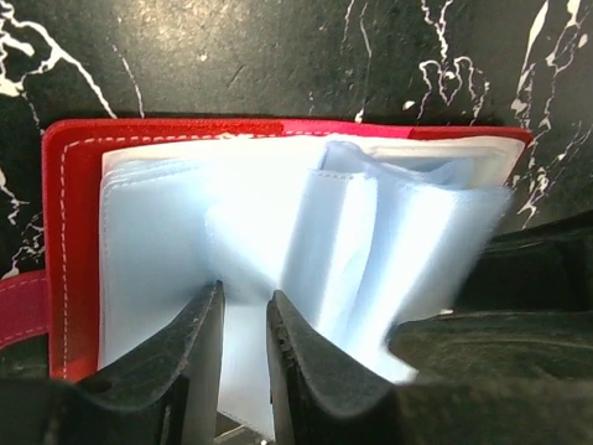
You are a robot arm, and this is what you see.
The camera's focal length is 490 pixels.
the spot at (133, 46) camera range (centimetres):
9.9
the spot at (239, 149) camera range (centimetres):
12.1
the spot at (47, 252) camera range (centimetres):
10.9
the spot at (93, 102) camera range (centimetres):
10.1
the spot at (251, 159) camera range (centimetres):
12.4
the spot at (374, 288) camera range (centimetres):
14.2
